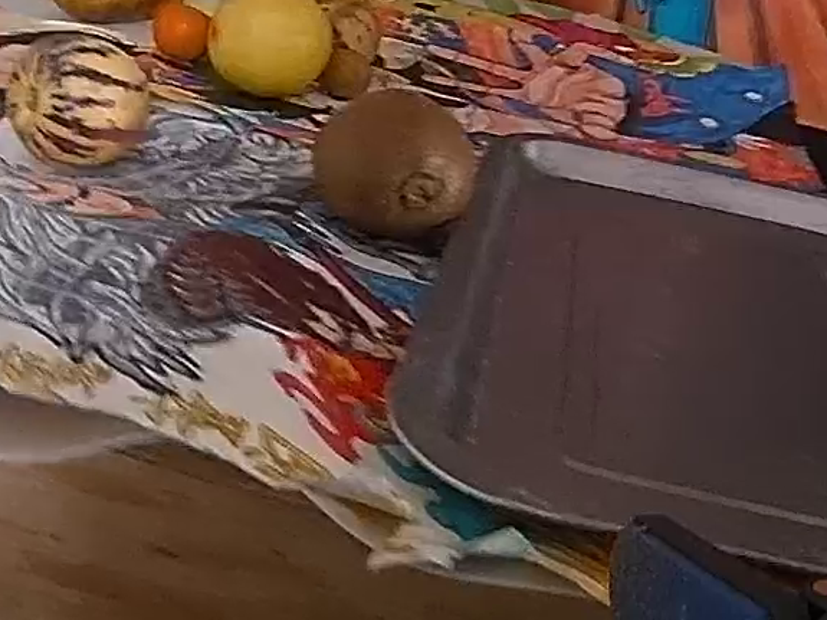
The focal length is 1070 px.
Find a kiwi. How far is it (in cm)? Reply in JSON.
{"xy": [393, 163], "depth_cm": 35.8}
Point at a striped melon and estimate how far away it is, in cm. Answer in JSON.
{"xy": [78, 99], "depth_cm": 36.0}
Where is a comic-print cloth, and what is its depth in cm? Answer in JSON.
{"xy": [30, 274], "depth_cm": 28.0}
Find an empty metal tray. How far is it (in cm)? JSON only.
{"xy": [724, 363], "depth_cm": 32.1}
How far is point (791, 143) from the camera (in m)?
0.569
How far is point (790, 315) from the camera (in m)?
0.361
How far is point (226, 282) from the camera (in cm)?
29.4
